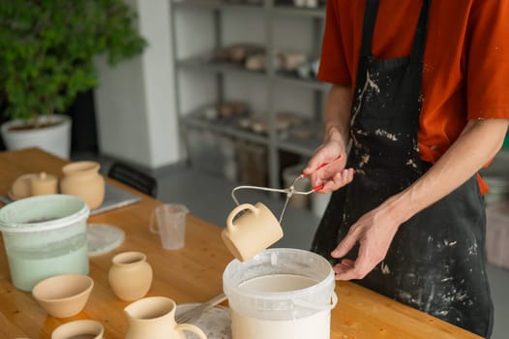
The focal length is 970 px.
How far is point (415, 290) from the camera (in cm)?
203.7
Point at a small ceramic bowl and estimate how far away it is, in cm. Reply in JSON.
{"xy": [63, 293], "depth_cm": 196.9}
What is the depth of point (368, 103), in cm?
206.7
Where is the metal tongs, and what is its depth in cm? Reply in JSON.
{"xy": [284, 191], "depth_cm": 187.5}
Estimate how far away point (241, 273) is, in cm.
185.2
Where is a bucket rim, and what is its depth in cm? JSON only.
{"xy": [279, 293], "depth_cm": 168.4}
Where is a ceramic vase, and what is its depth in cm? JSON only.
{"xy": [130, 275], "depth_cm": 197.0}
